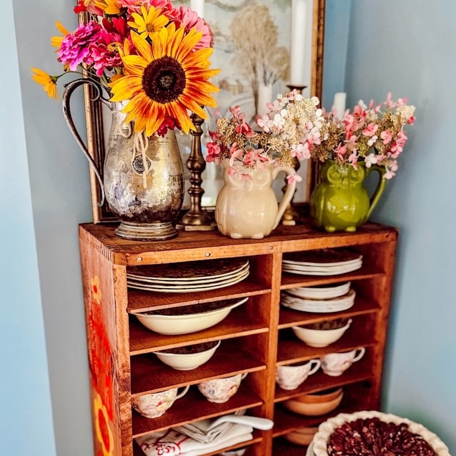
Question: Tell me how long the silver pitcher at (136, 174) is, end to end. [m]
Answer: It's about 0.31 meters long.

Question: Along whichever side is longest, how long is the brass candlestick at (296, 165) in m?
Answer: It's 0.29 meters long.

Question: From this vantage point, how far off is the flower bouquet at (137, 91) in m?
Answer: Depth: 1.08 meters.

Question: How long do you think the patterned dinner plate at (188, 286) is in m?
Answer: Roughly 0.21 meters at its longest.

